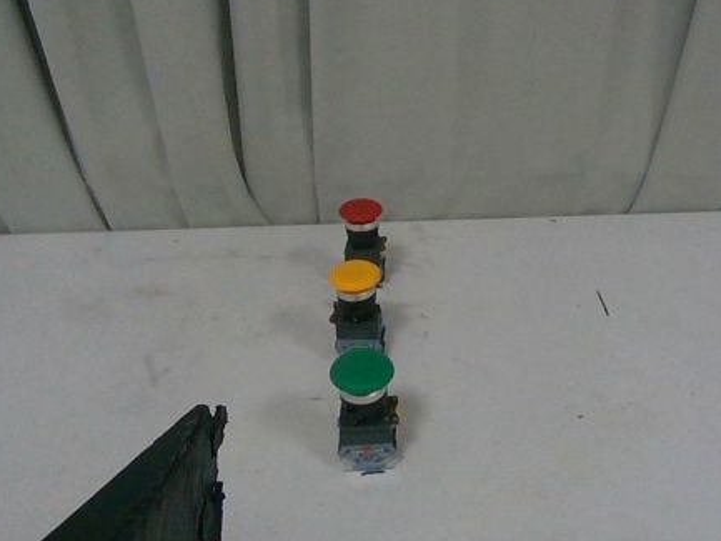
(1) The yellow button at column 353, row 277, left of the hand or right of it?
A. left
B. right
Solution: A
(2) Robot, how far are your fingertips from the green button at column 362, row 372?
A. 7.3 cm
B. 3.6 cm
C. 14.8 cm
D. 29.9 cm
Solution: D
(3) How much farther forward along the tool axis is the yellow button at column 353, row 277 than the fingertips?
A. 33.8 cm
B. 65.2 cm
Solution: A
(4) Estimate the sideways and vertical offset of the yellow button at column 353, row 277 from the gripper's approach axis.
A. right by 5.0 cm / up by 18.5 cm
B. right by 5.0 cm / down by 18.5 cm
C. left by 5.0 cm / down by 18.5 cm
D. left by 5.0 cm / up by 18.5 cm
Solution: C
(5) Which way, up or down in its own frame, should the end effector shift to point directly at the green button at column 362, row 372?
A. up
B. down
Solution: B
